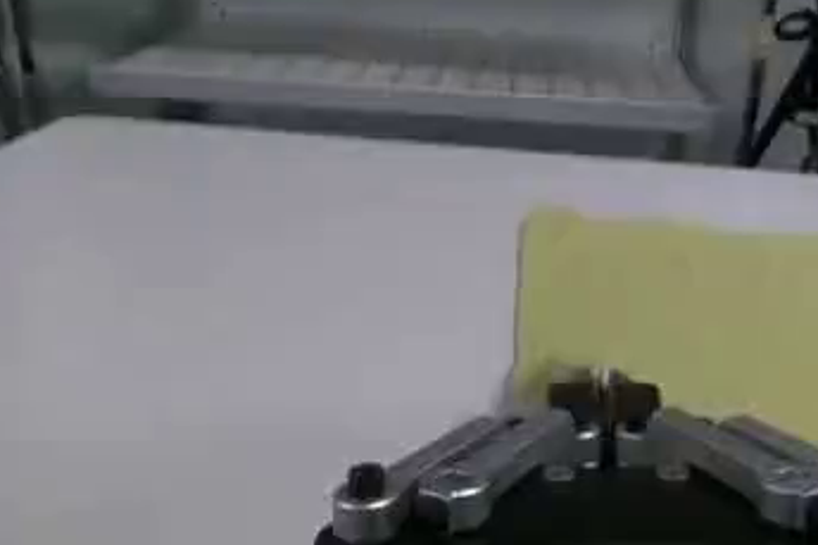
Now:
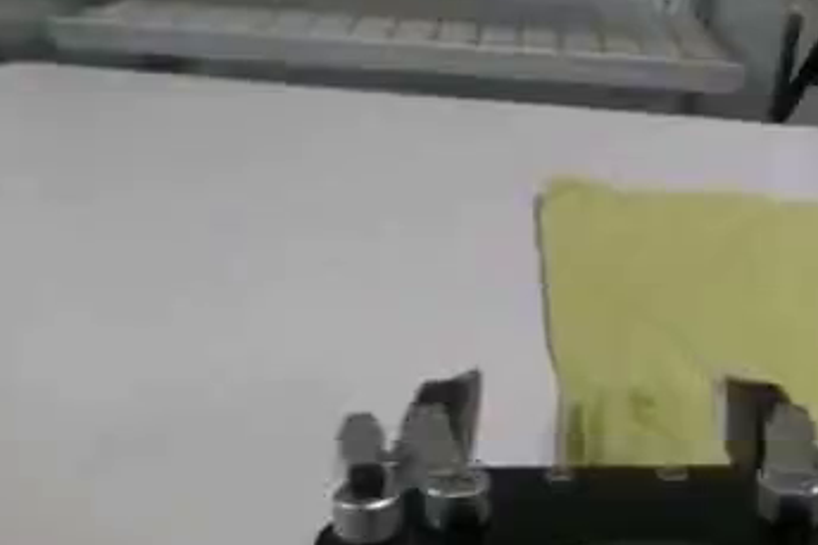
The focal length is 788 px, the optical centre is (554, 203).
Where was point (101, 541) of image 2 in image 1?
[204, 472]
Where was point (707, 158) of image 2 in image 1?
[667, 195]
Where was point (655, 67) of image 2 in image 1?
[636, 109]
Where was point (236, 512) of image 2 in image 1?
[296, 455]
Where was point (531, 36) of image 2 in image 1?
[524, 81]
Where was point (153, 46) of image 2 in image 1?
[181, 90]
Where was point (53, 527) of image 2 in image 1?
[170, 463]
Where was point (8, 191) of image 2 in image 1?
[93, 224]
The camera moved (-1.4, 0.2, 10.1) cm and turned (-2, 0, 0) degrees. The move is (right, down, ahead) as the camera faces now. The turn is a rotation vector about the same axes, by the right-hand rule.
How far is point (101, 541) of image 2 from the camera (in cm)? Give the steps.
Match in image 1: (204, 472)
Lens distortion: small
Corrected for the turn = (204, 472) rotated by (2, 0, 0) degrees = (208, 442)
Parallax in x = 208 - 101 = 107 px
Pixels from centre = 208 - 554 = -346 px
Depth = (focal length * move right - pixels from centre * move ahead) / parallax = (788 * (-1.4) - (-346) * 10.1) / 107 = (-1103.2 - (-3494.6)) / 107 = 2391.4 / 107 = 22.3 cm
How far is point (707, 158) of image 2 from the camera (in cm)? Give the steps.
Match in image 1: (667, 195)
Lens distortion: small
Corrected for the turn = (667, 195) rotated by (2, 0, 0) degrees = (667, 167)
Parallax in x = 667 - 707 = -40 px
Pixels from centre = 667 - 554 = 113 px
Depth = (focal length * move right - pixels from centre * move ahead) / parallax = (788 * (-1.4) - 113 * 10.1) / (-40) = (-1103.2 - 1141.3) / (-40) = -2244.5 / (-40) = 56.1 cm
